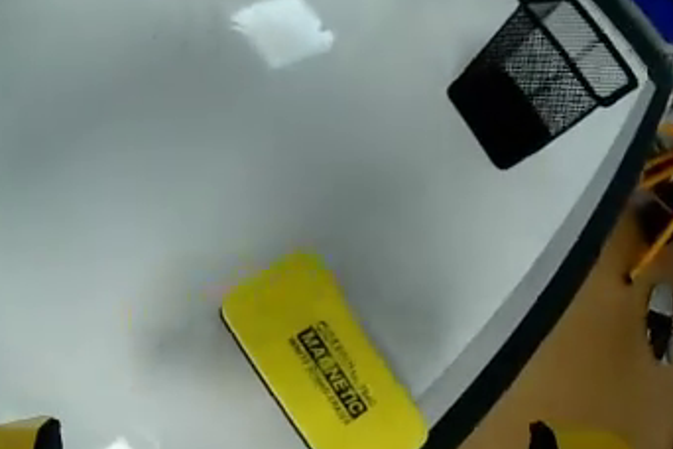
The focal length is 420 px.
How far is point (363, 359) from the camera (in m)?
0.182
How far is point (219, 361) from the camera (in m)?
0.191
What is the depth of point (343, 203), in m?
0.225
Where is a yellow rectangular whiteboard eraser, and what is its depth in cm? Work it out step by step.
Position in the image: (292, 321)
Edges: (279, 403), (371, 342)
Apparent size = sqrt((371 - 279)**2 + (403 - 342)**2) = 110 px
Actual size ~ 5.0 cm
Depth = focal length * actual size / apparent size = 420 * 5.0 / 110 = 19.1 cm
